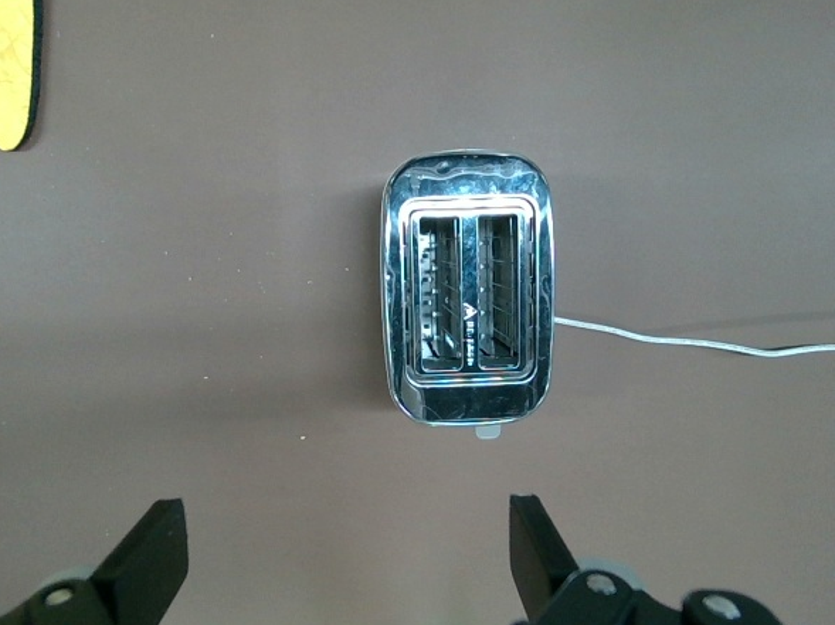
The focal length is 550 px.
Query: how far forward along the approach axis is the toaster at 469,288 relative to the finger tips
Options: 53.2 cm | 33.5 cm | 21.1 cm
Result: 33.5 cm
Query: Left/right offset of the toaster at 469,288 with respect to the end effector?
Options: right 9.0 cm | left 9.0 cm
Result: right 9.0 cm
